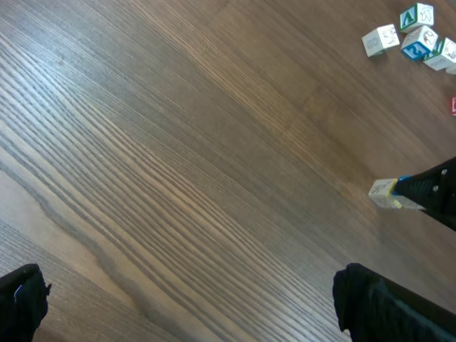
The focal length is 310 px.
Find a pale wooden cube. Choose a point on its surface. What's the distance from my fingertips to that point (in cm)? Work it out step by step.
Where the fingertips would meet: at (191, 280), depth ≈ 9.5 cm
Pale wooden cube: at (442, 58), depth ≈ 45.7 cm
Forward = object depth - fingertip depth = 45.7 - 9.5 = 36.2 cm
Right of the fingertips ≈ 37.2 cm
Down from the fingertips ≈ -20.4 cm
Total distance = √(forward² + right² + down²) = √(36.2² + 37.2² + (-20.4)²) = 55.8 cm
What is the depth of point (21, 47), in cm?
32.6
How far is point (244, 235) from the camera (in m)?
0.375
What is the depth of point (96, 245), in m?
0.329
